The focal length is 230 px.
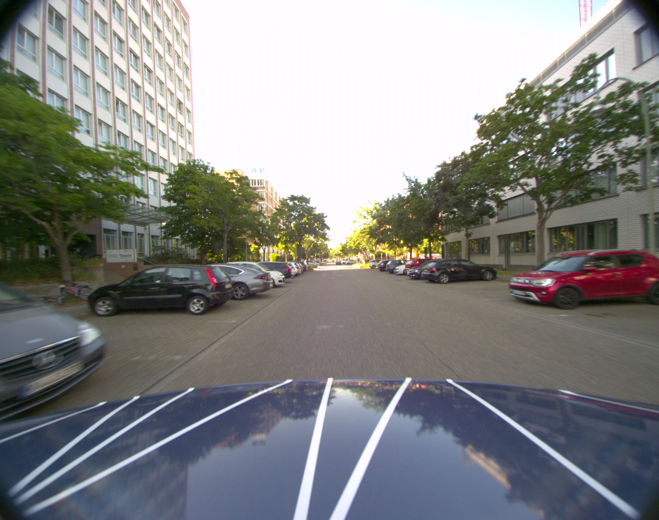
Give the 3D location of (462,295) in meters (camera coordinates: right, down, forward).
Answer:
(5.65, 1.40, 9.91)

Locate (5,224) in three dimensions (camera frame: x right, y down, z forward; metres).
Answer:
(-14.93, -1.76, 10.61)

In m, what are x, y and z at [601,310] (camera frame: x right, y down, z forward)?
(7.60, 1.36, 6.51)

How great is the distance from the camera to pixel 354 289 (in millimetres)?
12840

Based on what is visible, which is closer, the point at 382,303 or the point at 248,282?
the point at 382,303

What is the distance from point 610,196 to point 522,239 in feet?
28.4

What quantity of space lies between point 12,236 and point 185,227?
42.8 ft

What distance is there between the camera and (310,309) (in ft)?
25.9

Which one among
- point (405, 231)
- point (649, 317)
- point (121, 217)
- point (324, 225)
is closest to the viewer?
point (649, 317)

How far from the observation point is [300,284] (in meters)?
16.7

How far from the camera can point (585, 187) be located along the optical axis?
527 inches

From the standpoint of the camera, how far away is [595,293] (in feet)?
20.7

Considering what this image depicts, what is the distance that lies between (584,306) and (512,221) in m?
18.9

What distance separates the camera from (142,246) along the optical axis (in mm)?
26043

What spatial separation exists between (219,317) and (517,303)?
9.83 metres

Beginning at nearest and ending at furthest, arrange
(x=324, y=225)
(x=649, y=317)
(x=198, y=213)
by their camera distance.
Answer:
(x=649, y=317), (x=198, y=213), (x=324, y=225)

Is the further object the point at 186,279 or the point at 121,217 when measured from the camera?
the point at 121,217

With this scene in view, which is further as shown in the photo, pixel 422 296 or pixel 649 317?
pixel 422 296

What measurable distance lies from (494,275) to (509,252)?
26.6 feet

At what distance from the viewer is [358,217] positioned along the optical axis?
146 ft

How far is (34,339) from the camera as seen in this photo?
2561 mm

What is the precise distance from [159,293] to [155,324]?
0.84 metres

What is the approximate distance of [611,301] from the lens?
6370 millimetres
